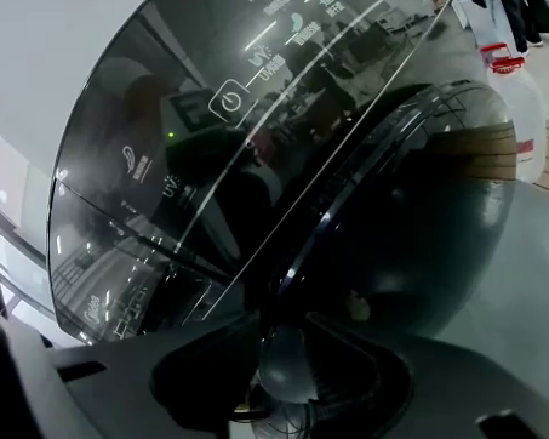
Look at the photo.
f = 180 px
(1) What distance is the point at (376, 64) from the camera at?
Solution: 7.9 cm
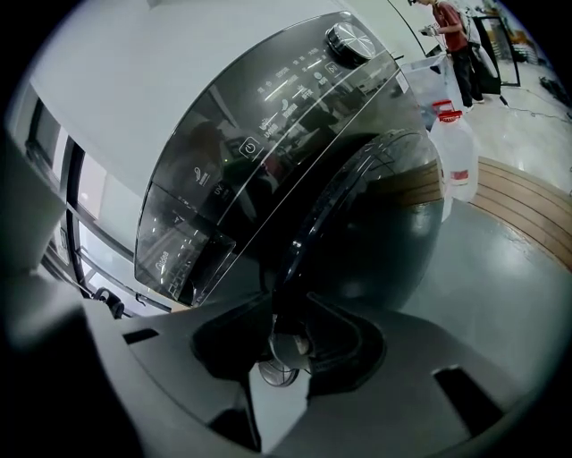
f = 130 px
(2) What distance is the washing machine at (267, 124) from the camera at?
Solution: 10.7 cm
